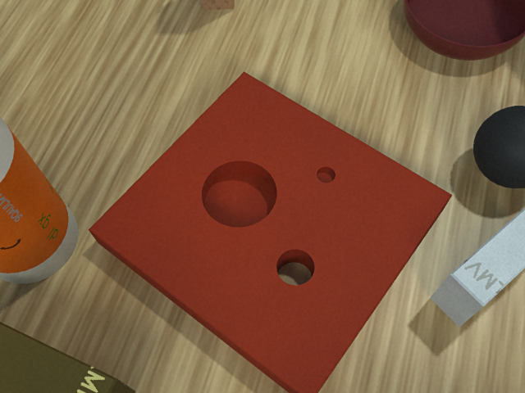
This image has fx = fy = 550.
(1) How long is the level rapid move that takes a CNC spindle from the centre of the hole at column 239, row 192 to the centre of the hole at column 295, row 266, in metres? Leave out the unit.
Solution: 0.05
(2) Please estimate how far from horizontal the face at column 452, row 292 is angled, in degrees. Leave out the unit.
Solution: 90
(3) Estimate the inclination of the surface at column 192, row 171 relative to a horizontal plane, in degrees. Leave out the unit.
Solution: 0
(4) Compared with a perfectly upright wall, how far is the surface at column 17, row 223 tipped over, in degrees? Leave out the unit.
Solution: 0
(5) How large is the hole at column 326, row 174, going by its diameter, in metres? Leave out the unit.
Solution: 0.01
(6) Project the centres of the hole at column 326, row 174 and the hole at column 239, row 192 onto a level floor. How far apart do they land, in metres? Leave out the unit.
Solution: 0.04
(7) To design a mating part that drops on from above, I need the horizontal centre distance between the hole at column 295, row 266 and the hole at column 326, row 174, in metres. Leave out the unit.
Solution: 0.05
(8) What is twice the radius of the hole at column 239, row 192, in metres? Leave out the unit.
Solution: 0.04
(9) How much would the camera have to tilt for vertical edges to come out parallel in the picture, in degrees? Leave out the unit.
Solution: 63
